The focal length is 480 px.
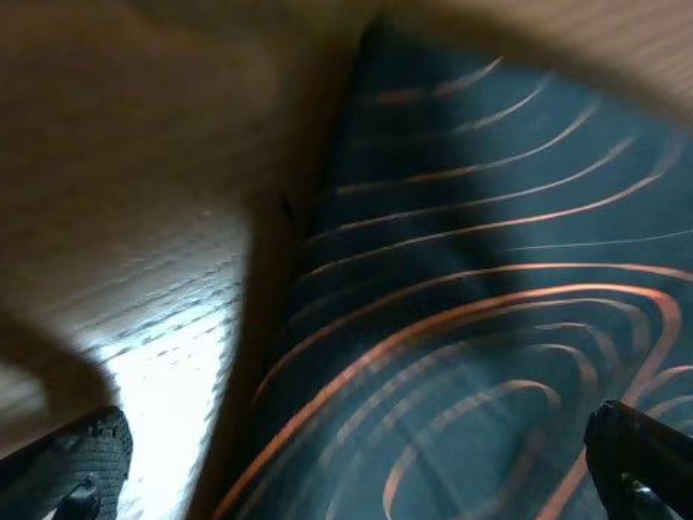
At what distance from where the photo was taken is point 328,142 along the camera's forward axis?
107 mm

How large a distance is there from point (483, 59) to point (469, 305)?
65 mm

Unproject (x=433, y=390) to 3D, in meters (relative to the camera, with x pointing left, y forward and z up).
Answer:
(-0.025, 0.136, -0.037)

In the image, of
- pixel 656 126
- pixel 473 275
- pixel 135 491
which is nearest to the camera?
pixel 135 491

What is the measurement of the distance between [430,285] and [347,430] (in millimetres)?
43

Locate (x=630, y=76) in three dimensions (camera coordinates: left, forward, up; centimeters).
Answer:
(-9.2, 15.2, 6.0)

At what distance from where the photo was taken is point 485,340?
0.141 meters

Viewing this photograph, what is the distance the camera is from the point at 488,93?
0.397 feet

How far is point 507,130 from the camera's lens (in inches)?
4.99

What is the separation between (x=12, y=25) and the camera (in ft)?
0.247

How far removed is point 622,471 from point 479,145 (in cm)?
8.0

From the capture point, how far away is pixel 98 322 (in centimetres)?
9.4

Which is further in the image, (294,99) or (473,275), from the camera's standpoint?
(473,275)

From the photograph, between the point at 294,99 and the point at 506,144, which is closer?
the point at 294,99

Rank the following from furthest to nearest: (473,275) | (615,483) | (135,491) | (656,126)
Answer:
(656,126) → (473,275) → (135,491) → (615,483)

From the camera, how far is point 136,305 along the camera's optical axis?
0.316ft

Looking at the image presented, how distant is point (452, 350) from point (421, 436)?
0.026 meters

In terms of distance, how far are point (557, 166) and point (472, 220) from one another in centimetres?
3.7

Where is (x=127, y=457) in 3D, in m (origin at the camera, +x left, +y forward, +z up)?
(0.044, 0.097, -0.039)

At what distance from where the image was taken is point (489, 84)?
0.121 metres

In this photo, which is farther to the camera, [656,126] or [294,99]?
[656,126]

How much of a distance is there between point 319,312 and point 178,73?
0.059m

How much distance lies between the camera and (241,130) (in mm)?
97
